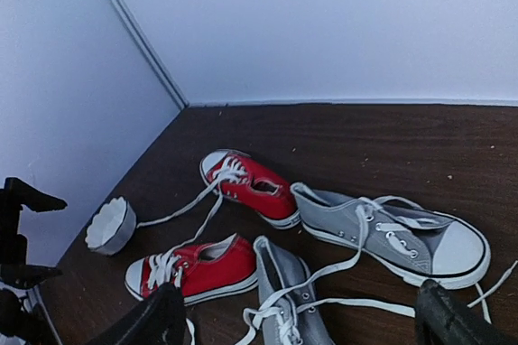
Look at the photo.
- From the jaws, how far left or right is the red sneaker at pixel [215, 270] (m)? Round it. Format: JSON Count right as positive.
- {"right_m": -0.11}
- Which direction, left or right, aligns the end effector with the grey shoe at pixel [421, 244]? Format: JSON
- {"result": "right"}
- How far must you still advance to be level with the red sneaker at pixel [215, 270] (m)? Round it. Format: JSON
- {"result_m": 0.21}
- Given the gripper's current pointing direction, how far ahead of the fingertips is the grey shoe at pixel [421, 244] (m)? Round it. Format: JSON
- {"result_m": 0.15}
